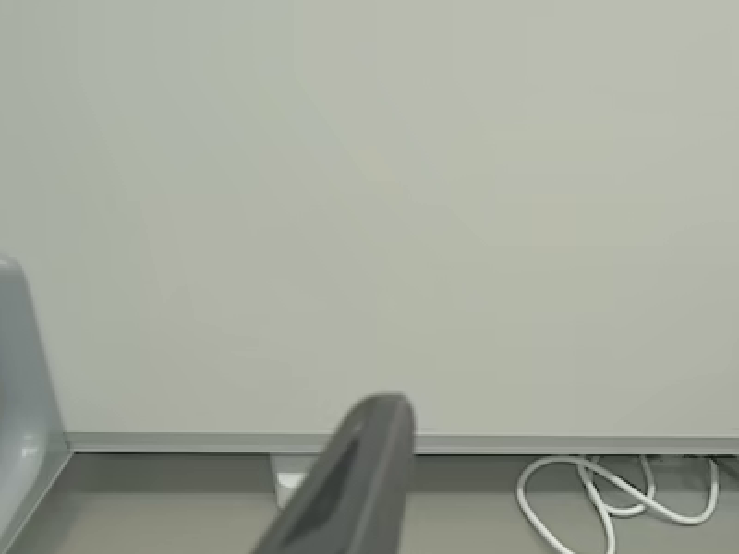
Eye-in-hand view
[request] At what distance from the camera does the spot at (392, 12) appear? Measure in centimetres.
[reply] 66.1
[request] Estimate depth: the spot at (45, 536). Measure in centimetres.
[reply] 84.3
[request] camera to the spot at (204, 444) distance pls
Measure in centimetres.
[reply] 84.3
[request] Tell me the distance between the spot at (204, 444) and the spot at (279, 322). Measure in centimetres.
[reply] 14.5
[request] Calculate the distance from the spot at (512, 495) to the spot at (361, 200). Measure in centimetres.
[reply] 32.4
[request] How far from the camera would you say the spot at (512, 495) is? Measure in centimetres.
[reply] 84.9
